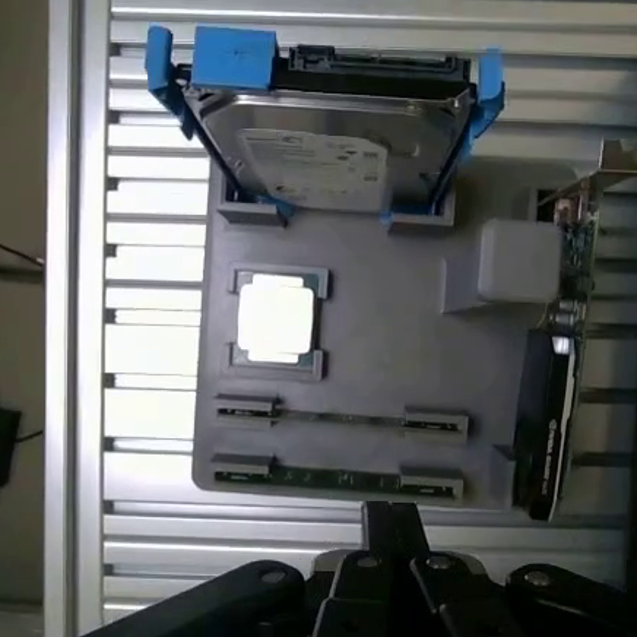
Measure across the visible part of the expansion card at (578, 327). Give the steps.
Real size ≈ 13.9 cm
Opposite edges: (562, 482), (594, 174)
Size in the image = √((594 − 562)² + (482 − 174)²) = 310 px
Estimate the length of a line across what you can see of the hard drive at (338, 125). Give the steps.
Real size ≈ 11.2 cm
Opposite edges: (170, 110), (475, 138)
Size in the image = √((475 − 170)² + (138 − 110)²) = 306 px
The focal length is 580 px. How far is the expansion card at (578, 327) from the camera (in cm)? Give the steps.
Depth = focal length × real size / size in the image = 580 × 13.9 / 310 = 26.0 cm
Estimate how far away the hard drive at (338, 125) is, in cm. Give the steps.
Depth = focal length × real size / size in the image = 580 × 11.2 / 306 = 21.2 cm
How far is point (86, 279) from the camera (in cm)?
35.1
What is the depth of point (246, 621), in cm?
9.4
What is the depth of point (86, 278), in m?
0.351
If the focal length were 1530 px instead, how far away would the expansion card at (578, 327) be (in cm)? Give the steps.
Depth = focal length × real size / size in the image = 1530 × 13.9 / 310 = 68.6 cm
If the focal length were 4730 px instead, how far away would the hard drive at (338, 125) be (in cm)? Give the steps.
Depth = focal length × real size / size in the image = 4730 × 11.2 / 306 = 173.1 cm
